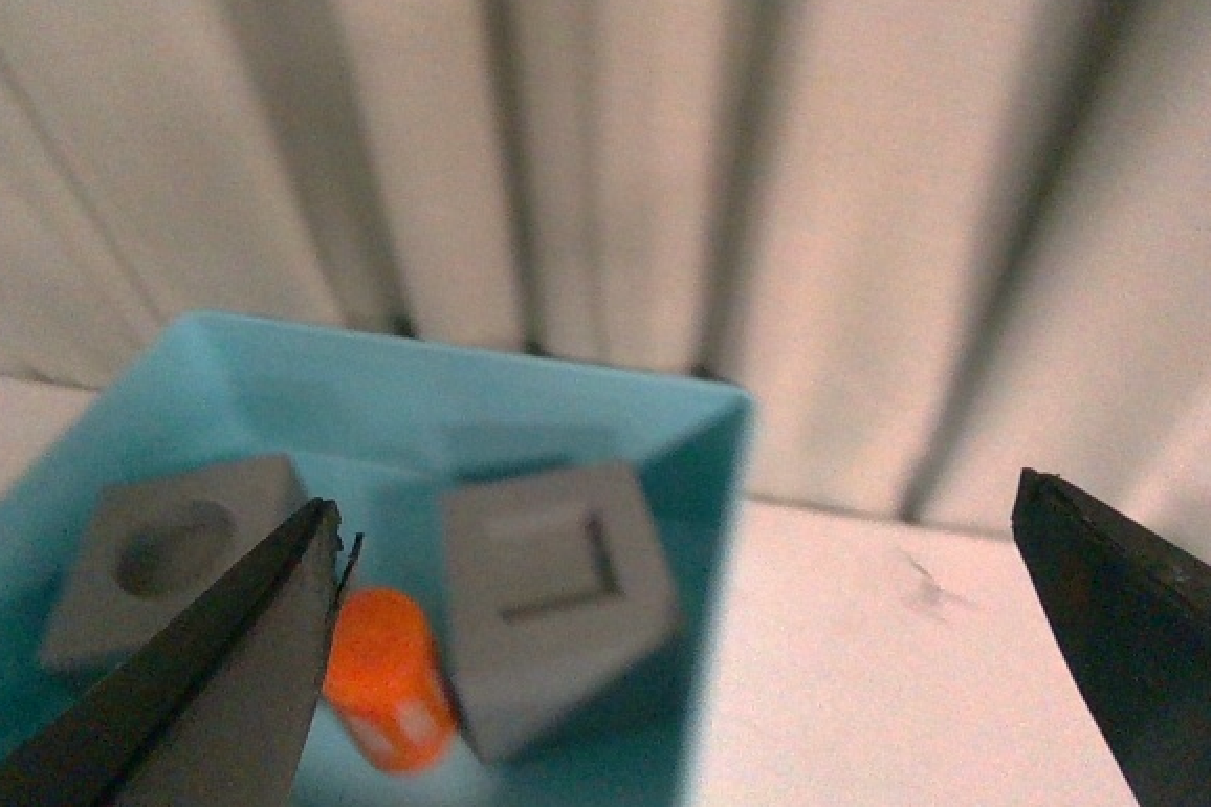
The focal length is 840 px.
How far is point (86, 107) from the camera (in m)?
0.37
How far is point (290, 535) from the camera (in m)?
0.09
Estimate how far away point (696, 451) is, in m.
0.40
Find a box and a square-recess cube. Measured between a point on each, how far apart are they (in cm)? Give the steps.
Box: at (388, 422), depth ≈ 45.6 cm
Square-recess cube: at (560, 585), depth ≈ 33.3 cm
Offset in the image plane ≈ 10.8 cm
Depth offset = 45.6 − 33.3 = 12.3 cm
Total distance = √(offset in the image plane² + depth offset²) = √(10.8² + 12.3²) = 16.4 cm
